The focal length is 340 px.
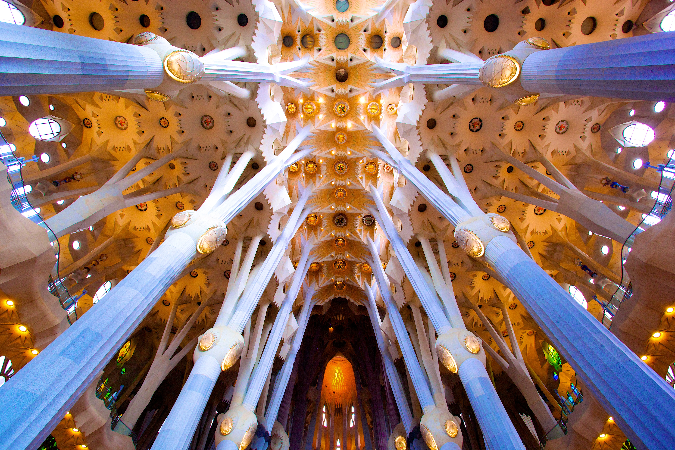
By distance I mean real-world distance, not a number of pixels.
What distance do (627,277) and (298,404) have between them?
21.4 m

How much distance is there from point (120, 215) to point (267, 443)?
13.3 m

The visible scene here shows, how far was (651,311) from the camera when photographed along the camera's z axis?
8.73 metres

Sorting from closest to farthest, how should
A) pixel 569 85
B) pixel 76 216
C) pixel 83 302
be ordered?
1. pixel 569 85
2. pixel 76 216
3. pixel 83 302

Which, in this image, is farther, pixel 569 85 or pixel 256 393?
pixel 256 393

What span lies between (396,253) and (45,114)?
16.3m

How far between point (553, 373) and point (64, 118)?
28117 millimetres

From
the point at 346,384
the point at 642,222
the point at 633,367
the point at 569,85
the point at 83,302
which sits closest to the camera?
the point at 633,367

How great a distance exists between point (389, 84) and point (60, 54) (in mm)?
12323

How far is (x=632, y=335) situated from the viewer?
30.1 feet

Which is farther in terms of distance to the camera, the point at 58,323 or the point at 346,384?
the point at 346,384

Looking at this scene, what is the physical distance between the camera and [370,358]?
87.4 ft

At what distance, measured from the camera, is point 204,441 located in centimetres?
1723

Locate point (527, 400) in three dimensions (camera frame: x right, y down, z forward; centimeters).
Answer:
(790, 730, 1429)

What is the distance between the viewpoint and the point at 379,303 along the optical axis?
73.4ft

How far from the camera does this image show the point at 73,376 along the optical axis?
473 centimetres

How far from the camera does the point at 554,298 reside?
6074 mm

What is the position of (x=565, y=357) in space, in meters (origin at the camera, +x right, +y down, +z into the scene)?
(3.78, 2.19, 5.69)

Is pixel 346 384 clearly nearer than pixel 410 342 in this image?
No

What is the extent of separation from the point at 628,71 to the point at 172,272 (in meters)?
8.43

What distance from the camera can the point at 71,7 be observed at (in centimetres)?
1248

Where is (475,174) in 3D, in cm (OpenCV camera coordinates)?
(596, -217, 1483)

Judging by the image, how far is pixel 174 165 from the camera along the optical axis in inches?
626
